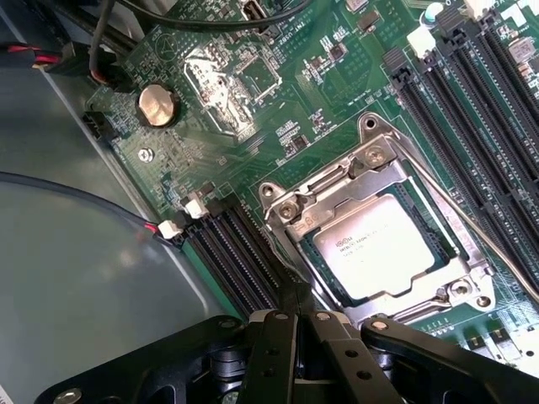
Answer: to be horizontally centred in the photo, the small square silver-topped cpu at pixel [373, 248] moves left.
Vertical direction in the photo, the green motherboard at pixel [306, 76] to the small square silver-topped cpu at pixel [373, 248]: down.
